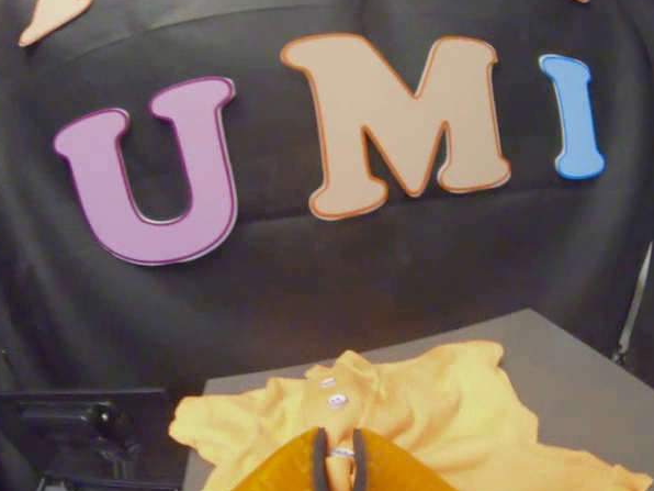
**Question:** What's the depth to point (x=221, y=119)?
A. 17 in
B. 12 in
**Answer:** A.

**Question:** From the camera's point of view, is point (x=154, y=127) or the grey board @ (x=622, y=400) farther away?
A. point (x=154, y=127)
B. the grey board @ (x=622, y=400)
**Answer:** A.

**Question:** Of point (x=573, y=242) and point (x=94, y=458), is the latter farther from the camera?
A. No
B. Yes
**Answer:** A.

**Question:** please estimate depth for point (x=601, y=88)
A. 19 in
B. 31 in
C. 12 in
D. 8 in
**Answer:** A.

